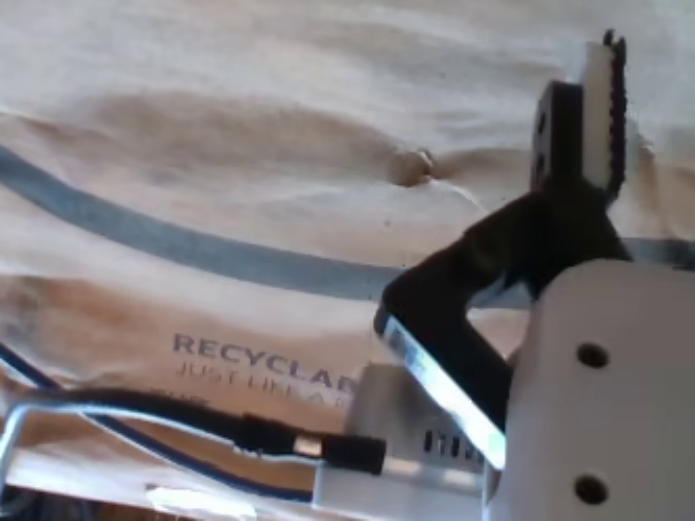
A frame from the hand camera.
Question: Verify: the point at 107,244 has smaller depth from the camera than the point at 203,376.
Answer: Yes

Question: Which object lies further away from the lens, the point at 49,57 or the point at 59,440? Answer in a sentence.
Answer: Measured from the camera, the farther of the point at 49,57 and the point at 59,440 is the point at 59,440.

Question: How much farther from the viewer is the point at 188,501 than the point at 21,149? Report lengths in cm. Answer in a sentence.
Answer: In this image, the point at 188,501 is behind the point at 21,149 by roughly 18.4 centimeters.

Question: Distance of the point at 193,303 from the lens? Report lengths in cm. Answer in a sentence.
Answer: The distance between the lens and the point at 193,303 is 46.2 centimeters.

Question: Please compute the straight-line distance between the point at 107,244 and the point at 49,57. Report lengths in cm. Answer in a sentence.
Answer: The Euclidean distance from the point at 107,244 to the point at 49,57 measures 9.8 centimeters.

